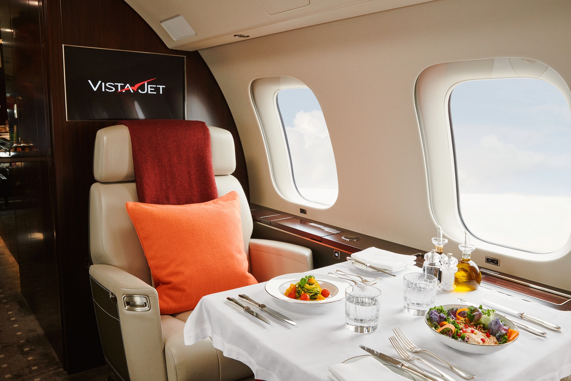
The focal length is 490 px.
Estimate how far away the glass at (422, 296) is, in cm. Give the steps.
Endpoints: (420, 272), (420, 316)
Physical size ≈ 11.4 cm
Size in pixels = 316 − 272 = 44 px
Distance from the camera = focal length × physical size / size in pixels = 490 × 11.4 / 44 = 127.0 cm
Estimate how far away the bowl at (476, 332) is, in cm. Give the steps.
Endpoints: (424, 317), (519, 334)
Physical size ≈ 22.1 cm
Size in pixels = √((519 − 424)² + (334 − 317)²) = 97 px
Distance from the camera = focal length × physical size / size in pixels = 490 × 22.1 / 97 = 111.6 cm
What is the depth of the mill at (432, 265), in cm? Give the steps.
Endpoints: (434, 249), (430, 274)
Physical size ≈ 7.6 cm
Size in pixels = √((434 − 430)² + (274 − 249)²) = 25 px
Distance from the camera = focal length × physical size / size in pixels = 490 × 7.6 / 25 = 149.0 cm
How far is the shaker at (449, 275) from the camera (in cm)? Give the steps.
Endpoints: (450, 253), (445, 292)
Physical size ≈ 11.6 cm
Size in pixels = √((450 − 445)² + (292 − 253)²) = 39 px
Distance from the camera = focal length × physical size / size in pixels = 490 × 11.6 / 39 = 145.7 cm
